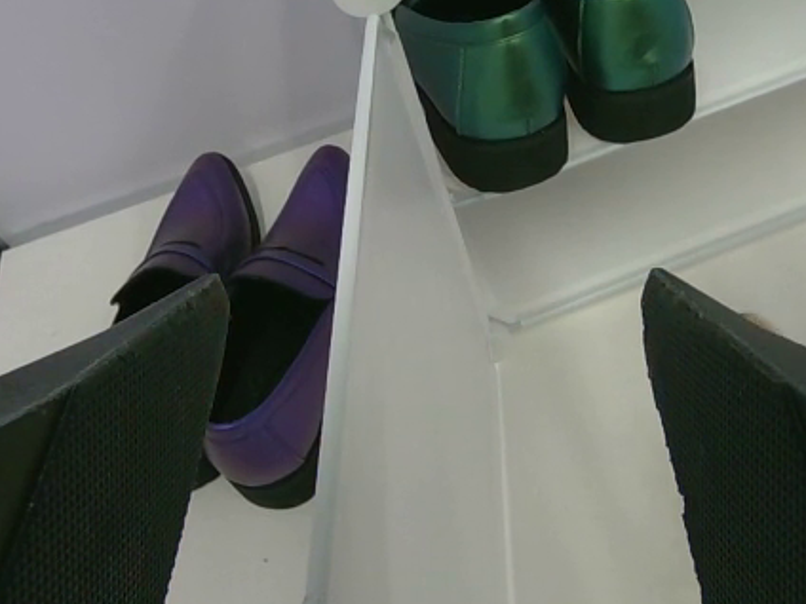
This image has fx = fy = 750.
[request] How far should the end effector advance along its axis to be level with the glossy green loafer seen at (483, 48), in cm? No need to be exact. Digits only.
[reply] 23
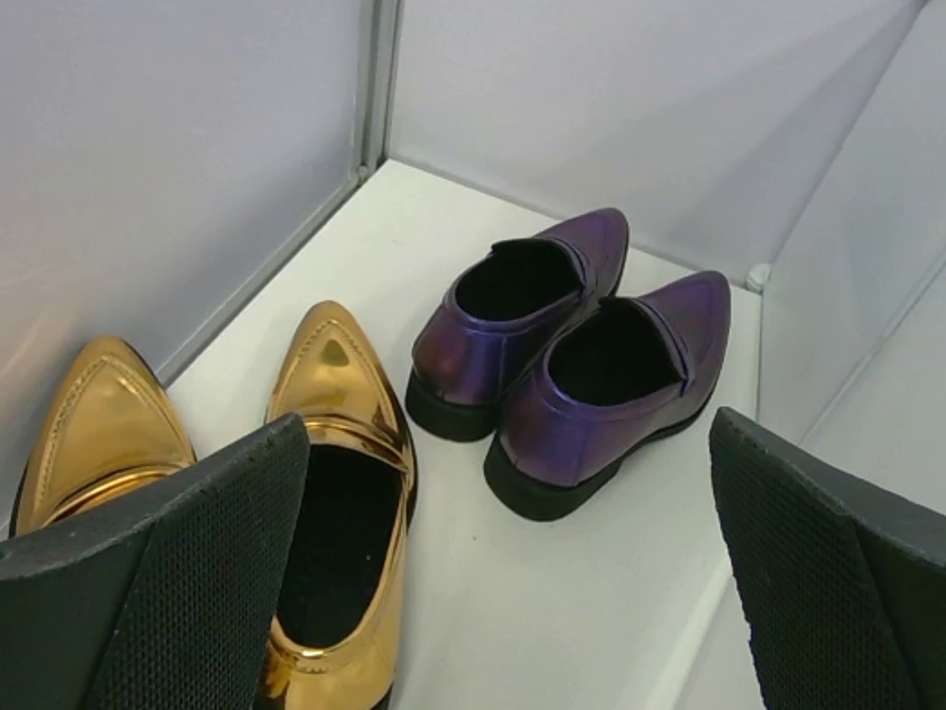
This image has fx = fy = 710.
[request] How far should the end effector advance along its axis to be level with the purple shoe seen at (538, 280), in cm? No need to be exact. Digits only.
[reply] 29
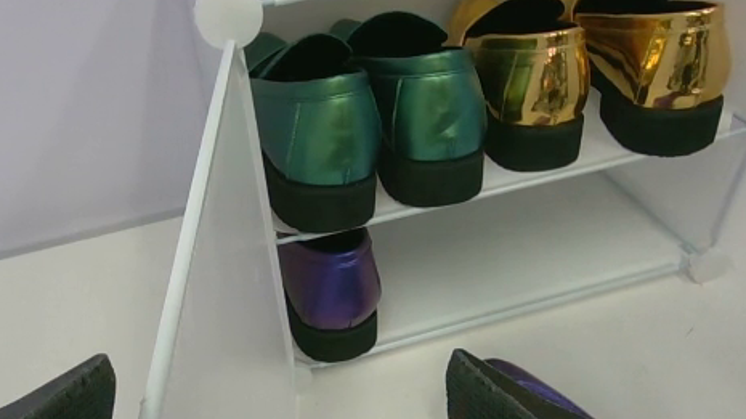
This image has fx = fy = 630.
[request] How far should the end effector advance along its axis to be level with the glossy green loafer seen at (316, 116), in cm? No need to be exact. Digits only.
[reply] 27
